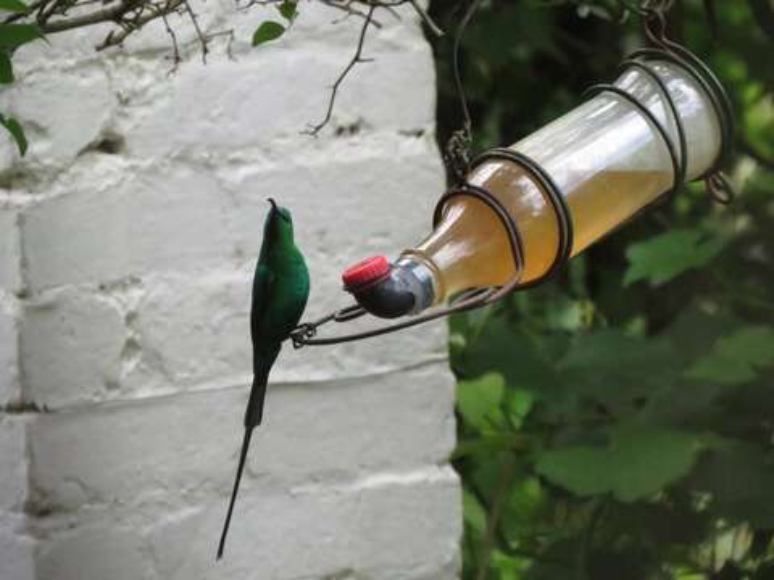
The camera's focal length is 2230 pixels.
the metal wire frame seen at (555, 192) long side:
0.34 metres
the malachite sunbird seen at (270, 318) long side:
0.21 metres
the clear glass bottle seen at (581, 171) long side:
0.26 metres
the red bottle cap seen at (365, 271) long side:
0.03 metres
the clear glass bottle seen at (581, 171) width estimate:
0.08 metres
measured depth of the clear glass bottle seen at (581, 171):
1.45 metres
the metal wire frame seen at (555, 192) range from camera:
1.40 metres
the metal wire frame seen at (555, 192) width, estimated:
0.08 metres
